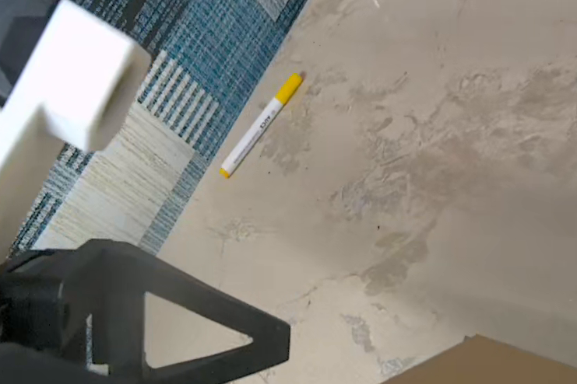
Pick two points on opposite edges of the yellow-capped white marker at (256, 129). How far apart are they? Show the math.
Actual size ≈ 14.2 cm
Edge pixels: (221, 175), (300, 74)
Size in pixels = sqrt((300 - 221)^2 + (175 - 74)^2) = 128 px
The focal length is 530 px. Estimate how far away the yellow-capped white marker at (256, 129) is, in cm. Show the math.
Distance = focal length * actual size / size in pixels = 530 * 14.2 / 128 = 58.8 cm
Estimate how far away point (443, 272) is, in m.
0.38
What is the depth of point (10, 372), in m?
0.10
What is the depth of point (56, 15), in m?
0.14
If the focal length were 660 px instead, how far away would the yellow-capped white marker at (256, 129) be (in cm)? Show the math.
Distance = focal length * actual size / size in pixels = 660 * 14.2 / 128 = 73.2 cm
